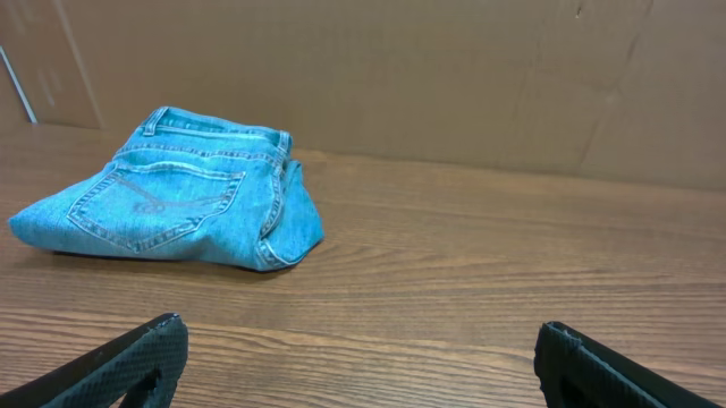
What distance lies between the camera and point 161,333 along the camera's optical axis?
0.084 metres

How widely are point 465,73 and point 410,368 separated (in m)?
0.439

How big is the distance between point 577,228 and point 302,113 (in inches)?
17.08

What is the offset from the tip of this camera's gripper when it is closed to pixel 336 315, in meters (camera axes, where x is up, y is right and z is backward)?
(-0.061, -0.023, -0.221)

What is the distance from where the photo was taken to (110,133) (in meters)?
0.603

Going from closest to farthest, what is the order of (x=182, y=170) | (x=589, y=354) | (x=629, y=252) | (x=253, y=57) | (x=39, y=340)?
(x=589, y=354) → (x=39, y=340) → (x=182, y=170) → (x=629, y=252) → (x=253, y=57)

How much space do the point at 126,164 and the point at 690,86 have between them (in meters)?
0.791

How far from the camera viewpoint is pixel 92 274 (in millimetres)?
328

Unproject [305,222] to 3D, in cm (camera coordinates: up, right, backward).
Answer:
(-1.9, -6.3, -39.7)

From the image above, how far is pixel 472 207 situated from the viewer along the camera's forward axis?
1.650 feet

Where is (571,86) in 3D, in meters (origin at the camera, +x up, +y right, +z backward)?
(0.182, 0.318, -0.562)

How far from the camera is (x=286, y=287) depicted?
339 mm

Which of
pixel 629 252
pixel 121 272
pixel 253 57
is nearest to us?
pixel 121 272

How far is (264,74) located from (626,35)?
0.530m

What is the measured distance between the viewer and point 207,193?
38.6 centimetres

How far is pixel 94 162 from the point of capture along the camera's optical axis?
1.671 feet

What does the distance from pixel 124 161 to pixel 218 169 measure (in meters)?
0.109

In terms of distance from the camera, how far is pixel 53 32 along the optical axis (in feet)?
1.740

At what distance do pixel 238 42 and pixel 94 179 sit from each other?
28.1 centimetres

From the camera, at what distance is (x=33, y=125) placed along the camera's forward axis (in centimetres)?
59.9

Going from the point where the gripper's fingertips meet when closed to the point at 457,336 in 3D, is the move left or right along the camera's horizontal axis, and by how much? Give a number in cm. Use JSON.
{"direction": "right", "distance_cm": 8.0}

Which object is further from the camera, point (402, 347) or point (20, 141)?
point (20, 141)

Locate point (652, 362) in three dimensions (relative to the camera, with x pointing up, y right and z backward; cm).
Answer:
(-13.2, 24.3, -30.6)

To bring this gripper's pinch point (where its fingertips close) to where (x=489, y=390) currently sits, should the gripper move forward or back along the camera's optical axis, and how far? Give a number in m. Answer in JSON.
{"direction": "forward", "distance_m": 0.173}

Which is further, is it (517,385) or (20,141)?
(20,141)

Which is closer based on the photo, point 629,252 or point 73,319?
point 73,319

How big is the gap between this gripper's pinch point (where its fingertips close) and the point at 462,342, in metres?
0.238
